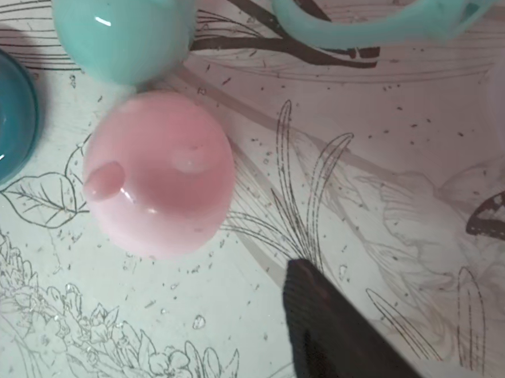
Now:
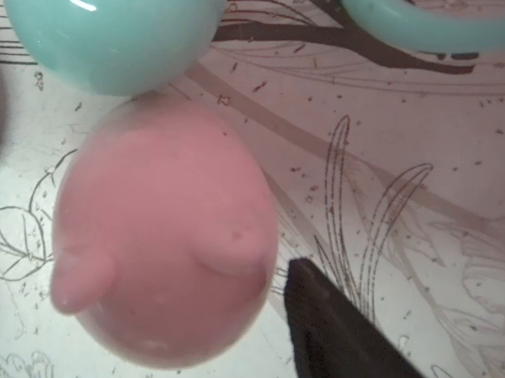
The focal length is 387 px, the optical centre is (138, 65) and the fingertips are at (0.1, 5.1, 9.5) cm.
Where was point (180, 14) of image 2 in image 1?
[162, 25]
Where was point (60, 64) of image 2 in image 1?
[90, 62]
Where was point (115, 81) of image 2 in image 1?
[124, 71]
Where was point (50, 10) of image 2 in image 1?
[83, 26]
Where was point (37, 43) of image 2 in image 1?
[76, 49]
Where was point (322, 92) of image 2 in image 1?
[270, 83]
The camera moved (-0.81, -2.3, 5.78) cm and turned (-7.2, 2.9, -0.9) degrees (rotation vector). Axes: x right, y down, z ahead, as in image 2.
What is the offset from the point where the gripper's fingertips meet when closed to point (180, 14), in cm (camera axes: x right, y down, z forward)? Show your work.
In image 1: (162, 25)
Lens distortion: small
With the camera's turn undone = (162, 25) rotated by (7.2, -2.9, 0.9) degrees = (144, -25)
Disparity in y = -25 − 14 = -39 px
Pixels from centre = -25 − 65 = -90 px
Depth = (focal length × move down − pixels from centre × move ahead) ÷ disparity = (387 × (-2.3) − (-90) × 5.78) ÷ (-39) = (-890.1 − (-520.2)) ÷ (-39) = -369.9 ÷ (-39) = 9.5 cm
Right of the camera = (x − centre x) × depth ÷ focal length = (180 − 138) × 9.5 ÷ 387 = 1.0 cm
Down from the camera = (y − centre y) × depth ÷ focal length = (14 − 65) × 9.5 ÷ 387 = -1.3 cm
From the fingertips = (right, down, depth) − fingertips = (1.0, -1.3, 9.5) − (0.1, 5.1, 9.5) = (0.9, -6.4, 0.0) cm
Between the fingers? no
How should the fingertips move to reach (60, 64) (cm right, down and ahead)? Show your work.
In image 1: (90, 62)
Lens distortion: small
With the camera's turn undone = (90, 62) rotated by (7.2, -2.9, 0.9) degrees = (70, 12)
Disparity in y = 12 − 64 = -52 px
Pixels from centre = 12 − 65 = -53 px
Depth = (focal length × move down − pixels from centre × move ahead) ÷ disparity = (387 × (-2.3) − (-53) × 5.78) ÷ (-52) = (-890.1 − (-306.34)) ÷ (-52) = -583.76 ÷ (-52) = 11.2 cm
Right of the camera = (x − centre x) × depth ÷ focal length = (60 − 138) × 11.2 ÷ 387 = -2.3 cm
Down from the camera = (y − centre y) × depth ÷ focal length = (64 − 65) × 11.2 ÷ 387 = 0.0 cm
From the fingertips = (right, down, depth) − fingertips = (-2.3, 0.0, 11.2) − (0.1, 5.1, 9.5) = (-2.4, -5.1, 1.7) cm
Between the fingers? no
